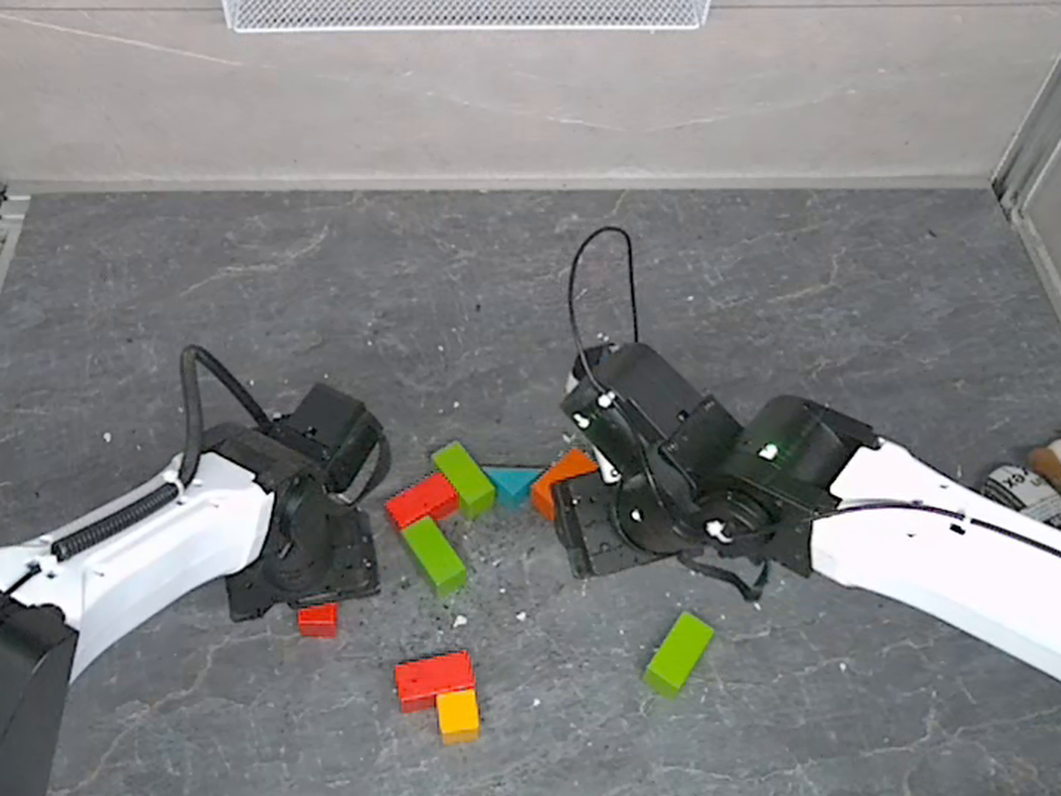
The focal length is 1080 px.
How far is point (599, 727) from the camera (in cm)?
85.7
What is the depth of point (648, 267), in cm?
116.5
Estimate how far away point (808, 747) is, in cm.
84.7
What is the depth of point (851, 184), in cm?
125.2
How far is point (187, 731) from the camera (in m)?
0.86
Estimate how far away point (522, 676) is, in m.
0.88
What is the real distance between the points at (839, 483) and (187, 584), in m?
0.34
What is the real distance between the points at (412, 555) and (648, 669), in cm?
21.5
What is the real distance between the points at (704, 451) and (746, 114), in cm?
67.5
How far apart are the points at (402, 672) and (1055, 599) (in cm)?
51.7
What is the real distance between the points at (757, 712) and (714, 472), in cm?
40.2
